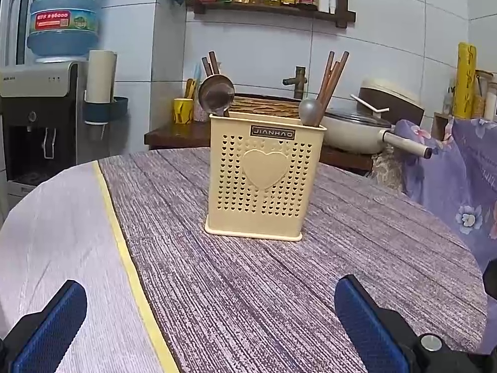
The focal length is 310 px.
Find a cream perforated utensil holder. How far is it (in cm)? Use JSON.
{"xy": [265, 159], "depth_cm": 36.3}
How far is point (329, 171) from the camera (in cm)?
73.9
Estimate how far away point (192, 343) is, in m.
0.23
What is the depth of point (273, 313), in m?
0.27
